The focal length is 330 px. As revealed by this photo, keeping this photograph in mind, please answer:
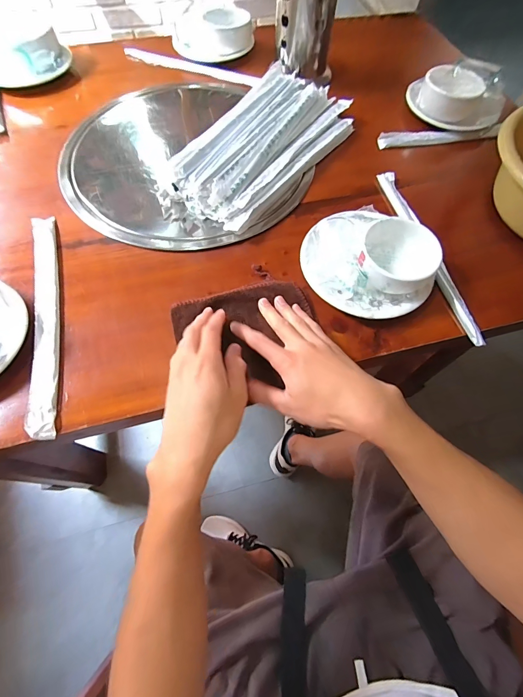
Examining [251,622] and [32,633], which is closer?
[251,622]

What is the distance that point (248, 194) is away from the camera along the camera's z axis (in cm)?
44.3

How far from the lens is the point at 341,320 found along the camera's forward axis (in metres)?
0.403

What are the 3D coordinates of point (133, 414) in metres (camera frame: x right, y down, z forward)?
(-0.136, 0.070, 0.352)

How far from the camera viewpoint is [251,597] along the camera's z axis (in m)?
0.513

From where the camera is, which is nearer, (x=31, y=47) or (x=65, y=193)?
(x=65, y=193)

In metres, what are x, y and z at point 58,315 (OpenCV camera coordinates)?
(-0.240, -0.039, 0.392)

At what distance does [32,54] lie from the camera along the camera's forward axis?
563mm

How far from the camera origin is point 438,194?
0.551 meters

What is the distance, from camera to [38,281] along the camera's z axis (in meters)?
0.406

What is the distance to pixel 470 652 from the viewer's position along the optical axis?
412 millimetres

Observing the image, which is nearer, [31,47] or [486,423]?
[31,47]

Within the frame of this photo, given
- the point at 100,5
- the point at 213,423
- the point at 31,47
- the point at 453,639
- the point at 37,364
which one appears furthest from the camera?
the point at 100,5

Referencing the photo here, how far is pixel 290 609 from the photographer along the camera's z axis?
44.7 centimetres

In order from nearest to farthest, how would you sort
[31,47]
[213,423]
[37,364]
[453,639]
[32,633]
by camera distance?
[213,423] < [37,364] < [453,639] < [31,47] < [32,633]

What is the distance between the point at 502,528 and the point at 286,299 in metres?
0.292

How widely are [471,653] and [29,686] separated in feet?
3.276

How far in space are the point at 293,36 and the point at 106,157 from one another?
372 mm

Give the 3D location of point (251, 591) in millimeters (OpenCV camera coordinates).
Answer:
(-16, 384, 524)

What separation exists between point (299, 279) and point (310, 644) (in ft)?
1.558

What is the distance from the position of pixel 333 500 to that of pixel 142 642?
0.756 m

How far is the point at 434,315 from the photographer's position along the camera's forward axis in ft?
1.352

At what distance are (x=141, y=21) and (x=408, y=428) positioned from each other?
5.517 ft
